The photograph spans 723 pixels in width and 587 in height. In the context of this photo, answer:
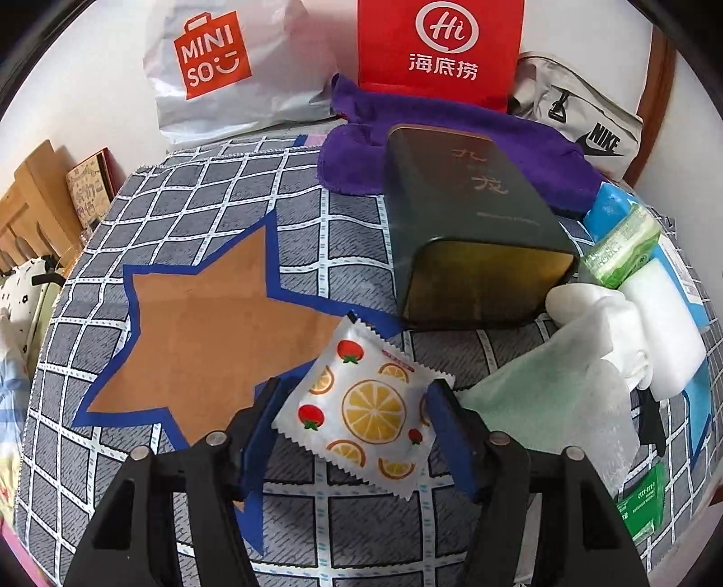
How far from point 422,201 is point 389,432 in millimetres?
93

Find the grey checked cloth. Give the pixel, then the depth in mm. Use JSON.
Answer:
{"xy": [190, 203], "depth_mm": 197}

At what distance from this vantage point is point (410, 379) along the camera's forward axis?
11.8 centimetres

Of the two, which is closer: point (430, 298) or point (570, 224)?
point (430, 298)

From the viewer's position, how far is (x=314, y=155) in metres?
0.23

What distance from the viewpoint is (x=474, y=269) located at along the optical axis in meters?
0.10

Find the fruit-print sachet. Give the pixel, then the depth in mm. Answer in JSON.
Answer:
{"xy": [362, 407], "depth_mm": 108}

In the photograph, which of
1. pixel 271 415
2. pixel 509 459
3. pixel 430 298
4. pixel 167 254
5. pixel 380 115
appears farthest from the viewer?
pixel 380 115

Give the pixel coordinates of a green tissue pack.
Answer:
(626, 249)

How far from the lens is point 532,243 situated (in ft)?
0.29

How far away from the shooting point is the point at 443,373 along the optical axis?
0.12 metres

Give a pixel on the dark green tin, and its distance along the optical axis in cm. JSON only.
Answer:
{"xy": [475, 226], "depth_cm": 9.1}

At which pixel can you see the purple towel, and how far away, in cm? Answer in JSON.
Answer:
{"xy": [463, 114], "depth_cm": 29.2}

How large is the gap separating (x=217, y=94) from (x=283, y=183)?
16.4 centimetres

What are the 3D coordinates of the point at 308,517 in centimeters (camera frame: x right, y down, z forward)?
(-1.9, 8.1, 8.8)

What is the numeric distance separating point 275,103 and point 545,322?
1.106ft

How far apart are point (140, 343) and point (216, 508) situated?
12.5 cm

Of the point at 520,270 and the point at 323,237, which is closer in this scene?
the point at 520,270

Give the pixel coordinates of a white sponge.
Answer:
(669, 334)

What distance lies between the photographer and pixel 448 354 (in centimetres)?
13.0

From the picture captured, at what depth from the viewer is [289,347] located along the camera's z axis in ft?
0.42

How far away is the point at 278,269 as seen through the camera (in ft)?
0.51

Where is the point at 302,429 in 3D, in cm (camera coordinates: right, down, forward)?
(-2.1, 4.4, 9.9)
